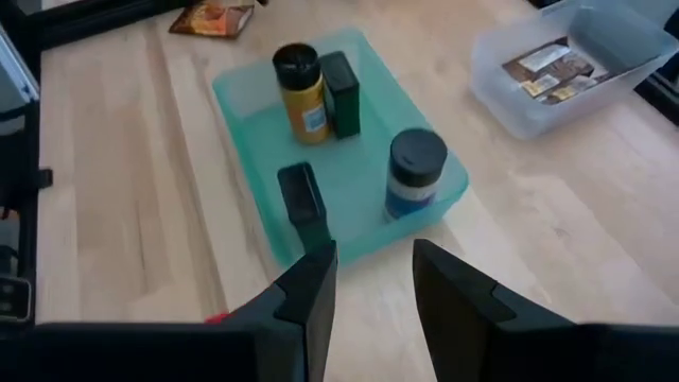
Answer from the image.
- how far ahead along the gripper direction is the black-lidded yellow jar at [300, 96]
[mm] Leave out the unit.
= 262
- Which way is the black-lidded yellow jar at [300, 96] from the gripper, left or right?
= left
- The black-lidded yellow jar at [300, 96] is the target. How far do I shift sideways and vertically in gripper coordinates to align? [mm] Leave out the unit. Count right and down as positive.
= [-52, -25]
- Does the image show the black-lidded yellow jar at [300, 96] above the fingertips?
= yes
